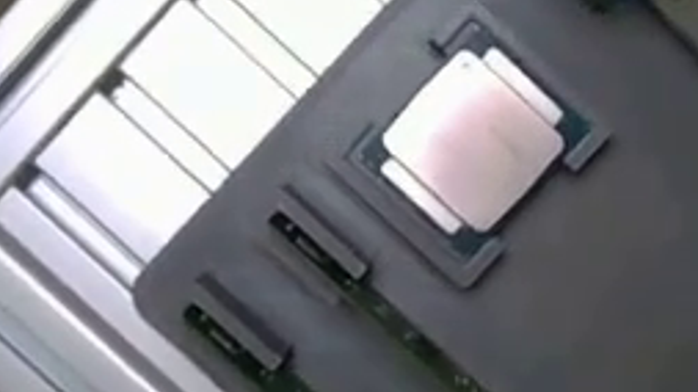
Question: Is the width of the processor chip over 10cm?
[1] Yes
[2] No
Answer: [2]

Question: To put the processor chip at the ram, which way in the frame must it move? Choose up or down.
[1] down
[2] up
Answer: [1]

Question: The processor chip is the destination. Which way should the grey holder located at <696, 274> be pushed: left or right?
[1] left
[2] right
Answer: [1]

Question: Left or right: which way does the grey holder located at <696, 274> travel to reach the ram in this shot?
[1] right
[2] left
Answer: [2]

